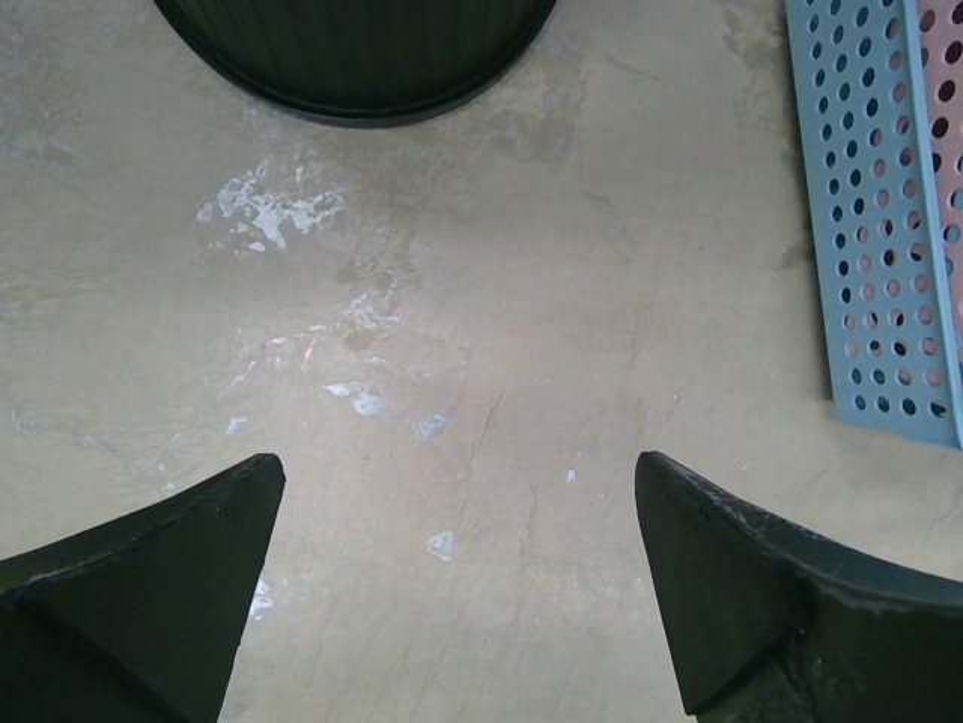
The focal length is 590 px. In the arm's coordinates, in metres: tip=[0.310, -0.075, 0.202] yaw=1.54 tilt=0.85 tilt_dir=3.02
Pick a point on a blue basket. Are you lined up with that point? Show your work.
Blue basket: at (858, 67)
Spot straight below the gripper: (436, 414)
Offset right in the picture ~ 0.213 m
Offset up in the picture ~ 0.180 m
Picture right, in the arm's axes = (cos(yaw), sin(yaw)) = (cos(1.54), sin(1.54)) = (0.031, 1.000)
Picture up, in the arm's axes = (-sin(yaw), cos(yaw)) = (-1.000, 0.031)
Move = offset right * picture right + offset up * picture up = 0.213 * (0.031, 1.000) + 0.180 * (-1.000, 0.031) = (-0.173, 0.219) m
Target = tip + move = (0.310, -0.075) + (-0.173, 0.219) = (0.137, 0.144) m
Distance to move = sqrt((-0.173)**2 + 0.219**2) = 0.279 m
Lined up (within 0.02 m)? 0.279 >= 0.02, so no
